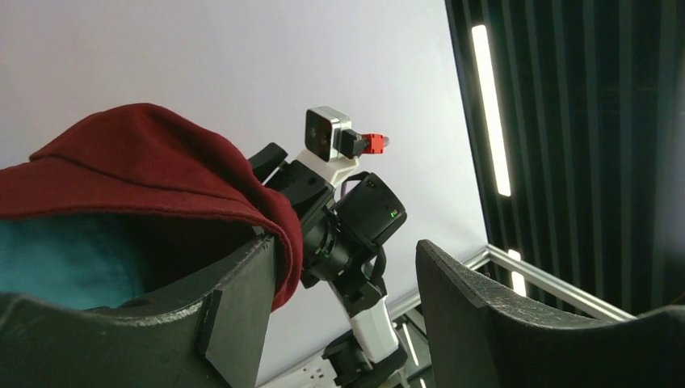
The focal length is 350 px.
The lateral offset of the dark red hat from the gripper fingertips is five inches to the left.
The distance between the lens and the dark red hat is six inches.
